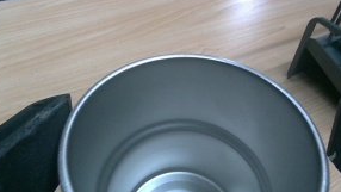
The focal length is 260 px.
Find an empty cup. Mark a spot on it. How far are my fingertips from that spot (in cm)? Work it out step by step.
Where the fingertips would meet: at (199, 114), depth: about 11.4 cm
Empty cup: at (193, 150), depth: about 12.4 cm
Forward = object depth - fingertip depth = 12.4 - 11.4 = 1.0 cm
Right of the fingertips: about -0.2 cm
Down from the fingertips: about 1.8 cm
Straight-line distance = sqrt(forward^2 + right^2 + down^2) = sqrt(1.0^2 + (-0.2)^2 + 1.8^2) = 2.1 cm
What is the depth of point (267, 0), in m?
0.332
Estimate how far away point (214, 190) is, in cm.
12.5
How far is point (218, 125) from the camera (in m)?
0.116
